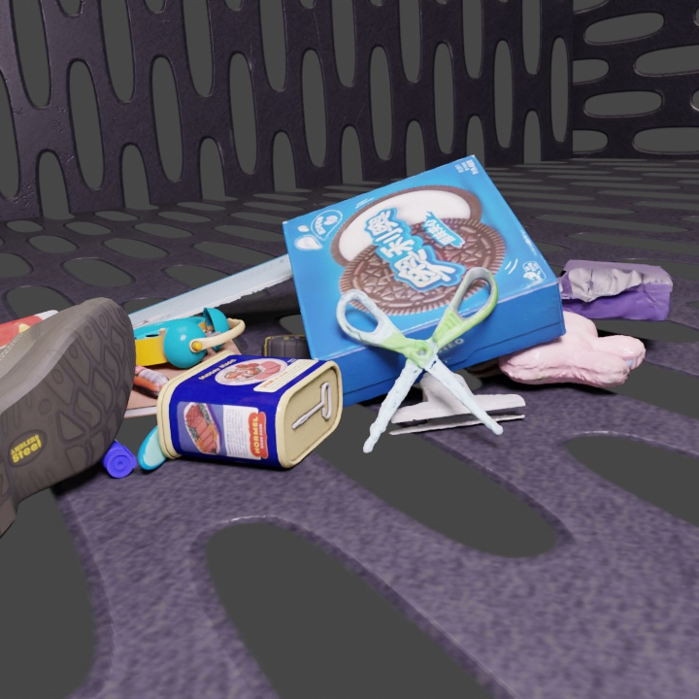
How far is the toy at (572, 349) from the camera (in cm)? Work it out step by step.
Edge pixels: (500, 357), (640, 364)
Real size: about 11.3 cm
Apparent size = sqrt((640 - 500)^2 + (364 - 357)^2) = 140 px
Focal length: about 890 px
Depth = focal length * real size / apparent size = 890 * 11.3 / 140 = 71.8 cm
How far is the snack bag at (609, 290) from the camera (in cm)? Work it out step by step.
Edge pixels: (559, 283), (672, 290)
Real size: about 10.7 cm
Apparent size = sqrt((672 - 559)^2 + (290 - 283)^2) = 113 px
Depth = focal length * real size / apparent size = 890 * 10.7 / 113 = 84.3 cm
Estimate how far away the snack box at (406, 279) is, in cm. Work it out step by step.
Edge pixels: (309, 354), (555, 275)
Real size: about 22.3 cm
Apparent size = sqrt((555 - 309)^2 + (354 - 275)^2) = 258 px
Depth = focal length * real size / apparent size = 890 * 22.3 / 258 = 76.9 cm
